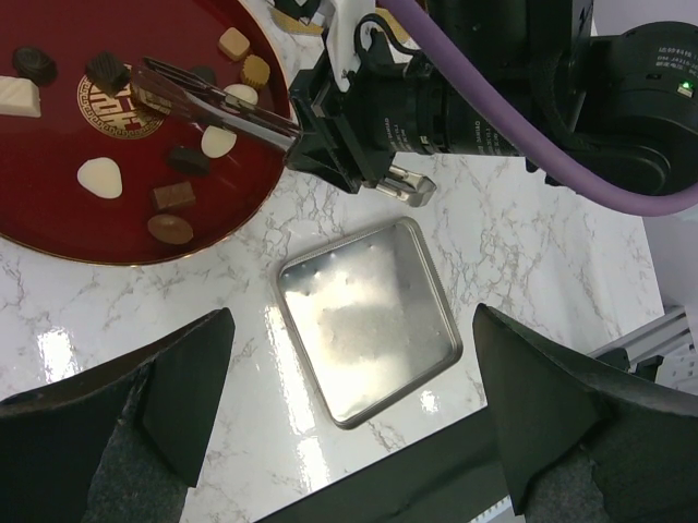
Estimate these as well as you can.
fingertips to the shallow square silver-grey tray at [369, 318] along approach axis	17.2 centimetres
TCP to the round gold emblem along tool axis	25.9 centimetres
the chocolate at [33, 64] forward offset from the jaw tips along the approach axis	25.8 centimetres
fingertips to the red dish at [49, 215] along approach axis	16.9 centimetres
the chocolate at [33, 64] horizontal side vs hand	left
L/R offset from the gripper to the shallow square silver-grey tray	right by 1.7 centimetres
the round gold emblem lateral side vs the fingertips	left
